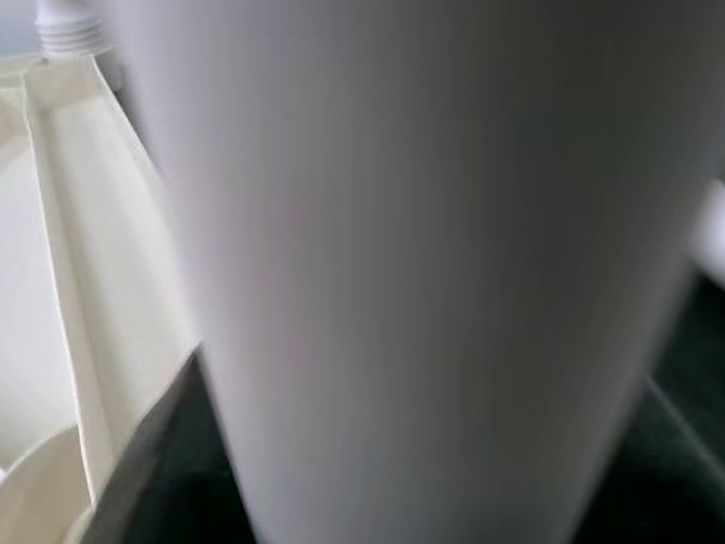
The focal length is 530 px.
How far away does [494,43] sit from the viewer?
0.138 ft

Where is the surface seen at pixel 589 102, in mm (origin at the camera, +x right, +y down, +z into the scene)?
(19, -14, 45)

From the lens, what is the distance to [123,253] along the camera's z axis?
0.811 feet

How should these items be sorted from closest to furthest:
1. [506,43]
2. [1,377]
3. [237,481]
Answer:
[506,43] → [237,481] → [1,377]

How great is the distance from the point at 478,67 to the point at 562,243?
0.018 metres

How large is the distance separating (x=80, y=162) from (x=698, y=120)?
1.149ft

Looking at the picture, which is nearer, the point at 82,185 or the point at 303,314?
the point at 303,314

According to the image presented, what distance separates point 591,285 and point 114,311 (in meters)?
0.207

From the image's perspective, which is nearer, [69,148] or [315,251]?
[315,251]

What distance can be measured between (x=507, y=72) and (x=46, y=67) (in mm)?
449

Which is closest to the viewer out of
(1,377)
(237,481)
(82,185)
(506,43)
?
(506,43)

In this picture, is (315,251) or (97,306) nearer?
(315,251)

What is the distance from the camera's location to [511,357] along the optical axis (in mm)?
56

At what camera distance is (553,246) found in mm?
50

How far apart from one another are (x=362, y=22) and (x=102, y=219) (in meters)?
0.267

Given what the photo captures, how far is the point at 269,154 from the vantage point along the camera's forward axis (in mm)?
49

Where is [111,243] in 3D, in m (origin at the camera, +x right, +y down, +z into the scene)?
(-0.123, -0.014, 0.254)

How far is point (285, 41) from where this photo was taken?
0.045m

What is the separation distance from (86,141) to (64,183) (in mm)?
58

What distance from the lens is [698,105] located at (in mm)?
47

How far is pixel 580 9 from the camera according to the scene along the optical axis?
41 mm

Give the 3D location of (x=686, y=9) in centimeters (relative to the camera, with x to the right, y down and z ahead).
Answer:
(2.5, -2.1, 4.2)

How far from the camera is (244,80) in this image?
0.047 m
